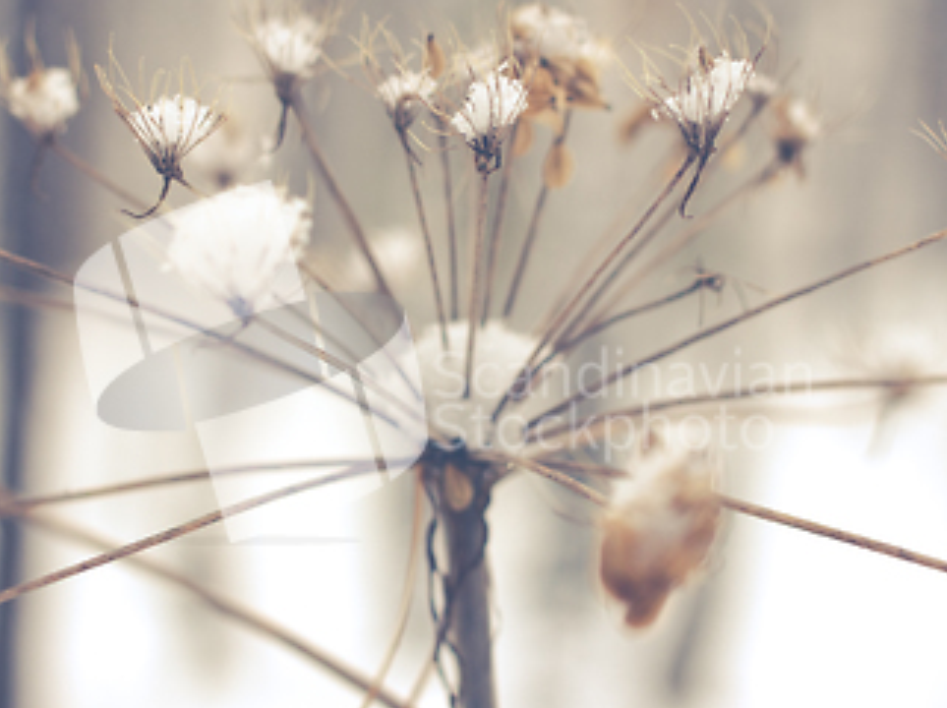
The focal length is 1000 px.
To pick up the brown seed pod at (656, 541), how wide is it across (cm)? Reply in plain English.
Width-wise, the brown seed pod at (656, 541) comes in at 0.9 cm.
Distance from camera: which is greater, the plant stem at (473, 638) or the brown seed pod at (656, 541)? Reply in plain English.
Between the plant stem at (473, 638) and the brown seed pod at (656, 541), the one lying at greater depth is the plant stem.
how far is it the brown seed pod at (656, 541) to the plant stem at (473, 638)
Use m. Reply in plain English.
distance from the brown seed pod at (656, 541) to the plant stem at (473, 638) is roughly 0.041 m
